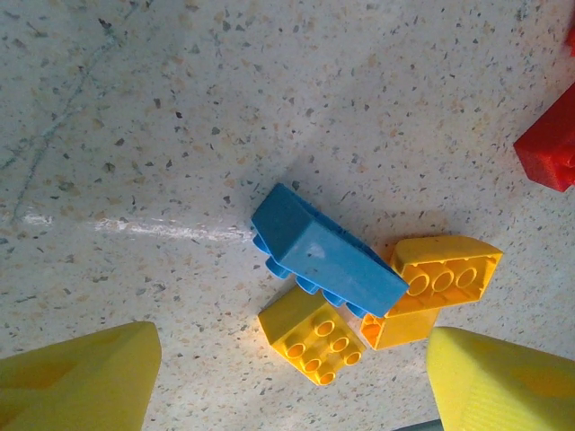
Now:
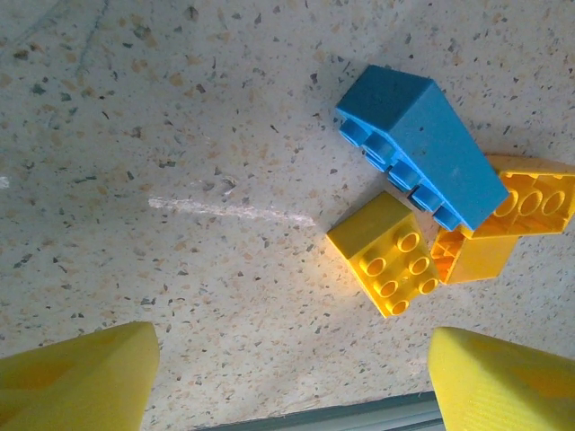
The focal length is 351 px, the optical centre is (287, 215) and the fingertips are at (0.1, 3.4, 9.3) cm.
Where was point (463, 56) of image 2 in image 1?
[367, 164]
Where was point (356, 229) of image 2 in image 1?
[280, 315]
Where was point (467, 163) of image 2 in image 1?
[361, 272]
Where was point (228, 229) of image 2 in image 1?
[163, 322]
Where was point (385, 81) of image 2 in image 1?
[285, 206]
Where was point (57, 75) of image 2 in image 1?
out of view
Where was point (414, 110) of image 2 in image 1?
[300, 243]
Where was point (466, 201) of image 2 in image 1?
[367, 299]
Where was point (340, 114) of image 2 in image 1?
[253, 226]
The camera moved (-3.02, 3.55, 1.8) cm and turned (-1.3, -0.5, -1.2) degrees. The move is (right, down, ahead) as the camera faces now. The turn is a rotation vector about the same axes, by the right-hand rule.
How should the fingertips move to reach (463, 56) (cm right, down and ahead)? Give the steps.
In image 1: (367, 164)
Lens distortion: small
Without the rotation = (367, 164) rotated by (1.3, 0.5, 1.2) degrees = (372, 157)
Disparity in y = 157 − 56 = 101 px
Pixels from centre = 157 − 215 = -58 px
Depth = (focal length × move down − pixels from centre × move ahead) / disparity = (351 × 3.55 − (-58) × 1.8) / 101 = (1246.05 − (-104.4)) / 101 = 1350.45 / 101 = 13.4 cm
Right of the camera = (x − centre x) × depth / focal length = (463 − 287) × 13.4 / 351 = 6.7 cm
Down from the camera = (y − centre y) × depth / focal length = (56 − 215) × 13.4 / 351 = -6.1 cm
From the fingertips = (right, down, depth) − fingertips = (6.7, -6.1, 13.4) − (0.1, 3.4, 9.3) = (6.6, -9.5, 4.1) cm
Is that point where the fingertips would close? no
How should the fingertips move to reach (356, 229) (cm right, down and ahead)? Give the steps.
In image 1: (280, 315)
Lens distortion: small
Without the rotation = (280, 315) rotated by (1.3, 0.5, 1.2) degrees = (281, 306)
Disparity in y = 306 − 229 = 77 px
Pixels from centre = 306 − 215 = 91 px
Depth = (focal length × move down − pixels from centre × move ahead) / disparity = (351 × 3.55 − 91 × 1.8) / 77 = (1246.05 − 163.8) / 77 = 1082.25 / 77 = 14.1 cm
Right of the camera = (x − centre x) × depth / focal length = (356 − 287) × 14.1 / 351 = 2.8 cm
Down from the camera = (y − centre y) × depth / focal length = (229 − 215) × 14.1 / 351 = 0.6 cm
From the fingertips = (right, down, depth) − fingertips = (2.8, 0.6, 14.1) − (0.1, 3.4, 9.3) = (2.7, -2.8, 4.8) cm
Is that point where the fingertips would close? no
